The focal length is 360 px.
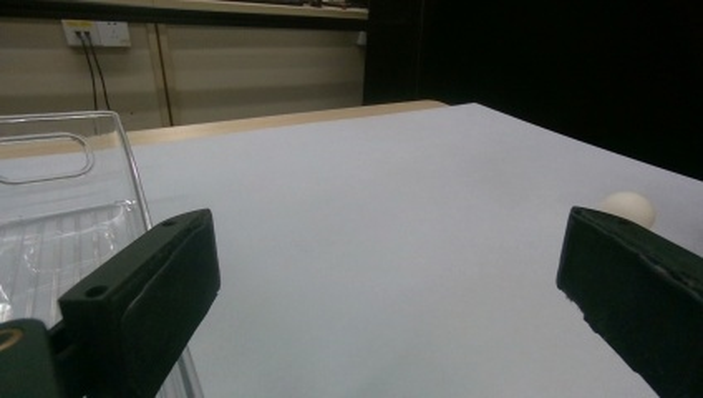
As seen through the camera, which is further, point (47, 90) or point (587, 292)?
point (47, 90)

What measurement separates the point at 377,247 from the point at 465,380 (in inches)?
4.31

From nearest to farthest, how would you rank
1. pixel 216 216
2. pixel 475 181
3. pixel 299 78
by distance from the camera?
pixel 216 216 < pixel 475 181 < pixel 299 78

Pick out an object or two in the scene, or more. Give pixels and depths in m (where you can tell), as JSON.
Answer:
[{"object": "white ball", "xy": [627, 206], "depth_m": 0.293}, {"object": "clear tray", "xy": [52, 218]}]

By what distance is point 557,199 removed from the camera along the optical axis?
363 millimetres

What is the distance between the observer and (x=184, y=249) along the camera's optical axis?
71 mm

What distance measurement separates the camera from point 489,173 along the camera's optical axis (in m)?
0.401

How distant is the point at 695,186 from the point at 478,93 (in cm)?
82.6

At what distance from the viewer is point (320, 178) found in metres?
0.352

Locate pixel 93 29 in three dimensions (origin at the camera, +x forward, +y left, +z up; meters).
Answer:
(1.118, 0.809, 0.534)

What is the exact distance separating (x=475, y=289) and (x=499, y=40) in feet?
3.443

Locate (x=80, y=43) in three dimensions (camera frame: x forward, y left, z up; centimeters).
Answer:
(111.4, 84.7, 48.5)

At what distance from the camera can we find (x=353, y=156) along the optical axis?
40.2 cm

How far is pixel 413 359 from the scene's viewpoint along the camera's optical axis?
19.0 cm

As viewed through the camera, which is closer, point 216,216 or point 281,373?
point 281,373

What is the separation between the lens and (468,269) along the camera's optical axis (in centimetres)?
25.7

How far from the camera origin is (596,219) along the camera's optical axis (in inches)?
2.90

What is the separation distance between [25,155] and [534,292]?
49.3cm
